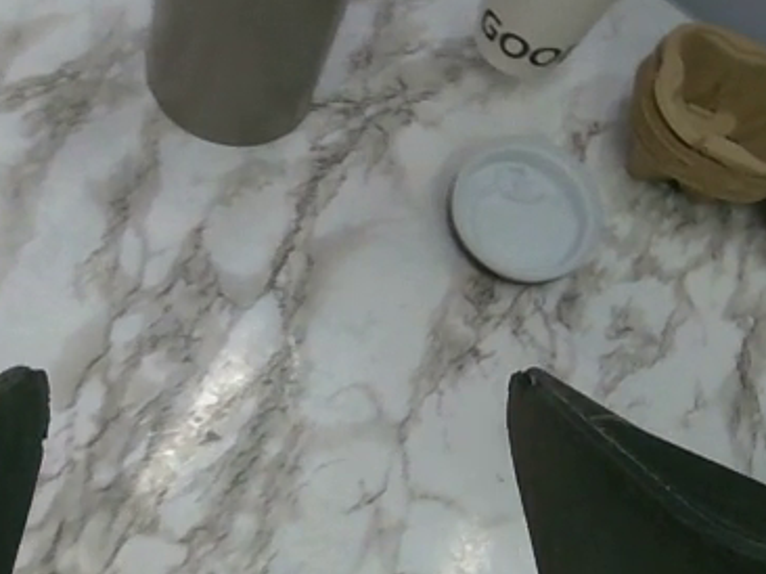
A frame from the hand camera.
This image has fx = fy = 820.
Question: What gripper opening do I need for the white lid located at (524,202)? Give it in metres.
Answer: about 0.091 m

